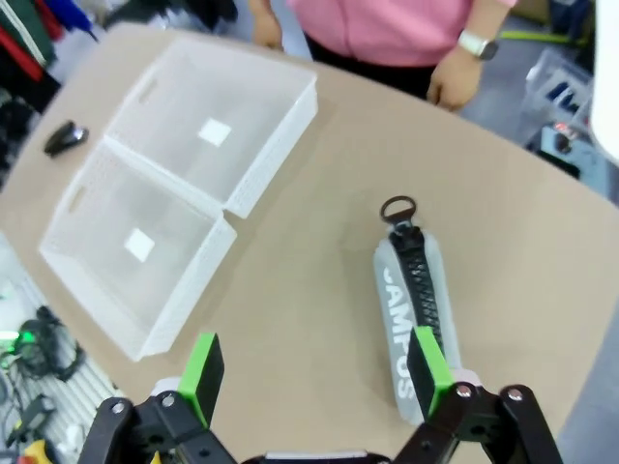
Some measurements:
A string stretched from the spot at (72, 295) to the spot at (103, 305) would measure 13.3 centimetres.
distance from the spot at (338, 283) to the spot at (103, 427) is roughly 36.0 centimetres
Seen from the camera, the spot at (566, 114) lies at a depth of 117.2 centimetres.
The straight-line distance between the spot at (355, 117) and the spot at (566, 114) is 131.3 centimetres.
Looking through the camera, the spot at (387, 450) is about 35.6 centimetres away.
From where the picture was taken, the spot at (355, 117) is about 48.0 centimetres away.
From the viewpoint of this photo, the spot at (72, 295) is 50.9 centimetres away.
